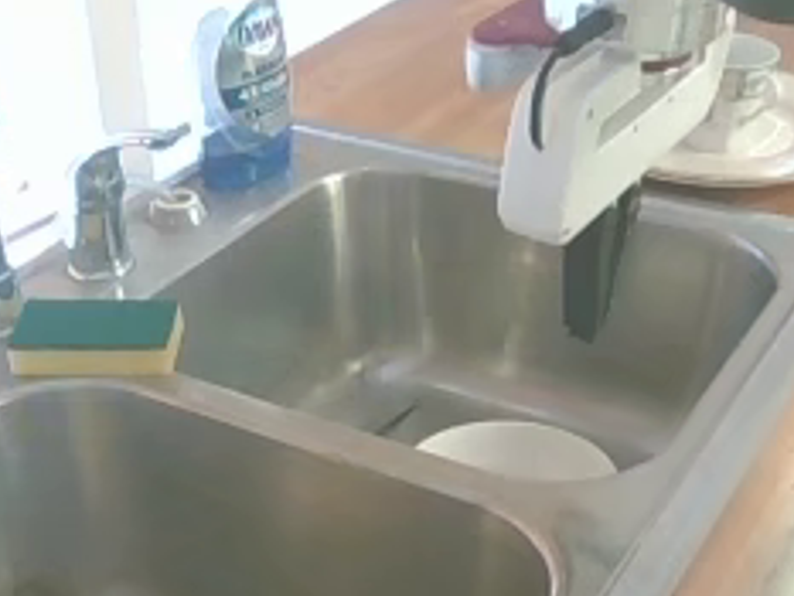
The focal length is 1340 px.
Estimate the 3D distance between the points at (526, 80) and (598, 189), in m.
0.07
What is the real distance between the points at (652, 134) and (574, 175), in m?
0.10
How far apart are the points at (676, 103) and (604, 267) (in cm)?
9.2
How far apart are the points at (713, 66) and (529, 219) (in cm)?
18.5
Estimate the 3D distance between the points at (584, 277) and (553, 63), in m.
0.16
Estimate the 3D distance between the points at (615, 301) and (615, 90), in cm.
15.8
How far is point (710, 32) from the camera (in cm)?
63.0
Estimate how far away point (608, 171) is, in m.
0.65
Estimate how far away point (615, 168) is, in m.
0.66
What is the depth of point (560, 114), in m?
0.60
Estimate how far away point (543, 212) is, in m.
0.62
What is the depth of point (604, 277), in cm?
71.9
